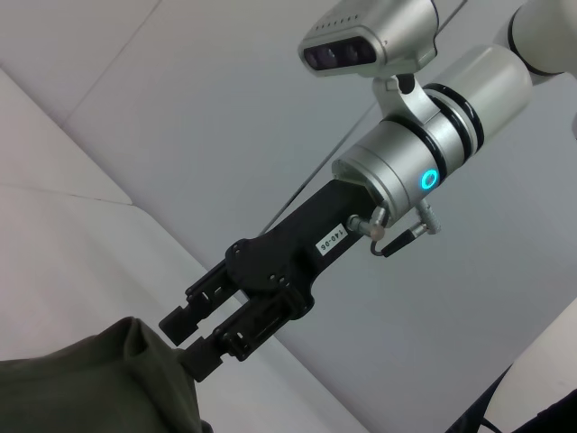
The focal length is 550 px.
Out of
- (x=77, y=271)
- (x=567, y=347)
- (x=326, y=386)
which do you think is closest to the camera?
(x=77, y=271)

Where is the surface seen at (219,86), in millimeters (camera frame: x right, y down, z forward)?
(-99, -211, 865)

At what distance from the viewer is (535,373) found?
232.8cm

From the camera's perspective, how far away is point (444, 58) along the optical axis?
0.79 metres

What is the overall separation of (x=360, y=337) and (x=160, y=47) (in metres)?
0.55

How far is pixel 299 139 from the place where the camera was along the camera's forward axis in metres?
0.83

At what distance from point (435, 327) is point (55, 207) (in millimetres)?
528

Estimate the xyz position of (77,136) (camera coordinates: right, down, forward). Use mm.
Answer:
(-341, -139, 918)

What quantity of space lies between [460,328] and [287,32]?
50.6cm

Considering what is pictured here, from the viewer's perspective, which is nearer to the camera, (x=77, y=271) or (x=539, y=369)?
(x=77, y=271)

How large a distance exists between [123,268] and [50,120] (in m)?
0.41

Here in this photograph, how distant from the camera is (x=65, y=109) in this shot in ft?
3.04

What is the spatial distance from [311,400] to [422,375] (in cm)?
17.6

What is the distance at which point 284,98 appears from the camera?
84.1 centimetres

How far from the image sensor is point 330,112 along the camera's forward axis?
2.704ft

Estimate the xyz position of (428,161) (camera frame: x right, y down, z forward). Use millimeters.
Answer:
(102, -41, 384)

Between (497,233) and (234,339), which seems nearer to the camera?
(234,339)

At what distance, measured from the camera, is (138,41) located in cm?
89.8

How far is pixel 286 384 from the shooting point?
70.1 cm

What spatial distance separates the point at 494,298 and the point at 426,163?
0.46m

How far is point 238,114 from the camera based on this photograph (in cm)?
85.7

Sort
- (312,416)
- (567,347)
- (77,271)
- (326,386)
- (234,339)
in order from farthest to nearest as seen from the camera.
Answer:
(567,347) → (326,386) → (312,416) → (77,271) → (234,339)
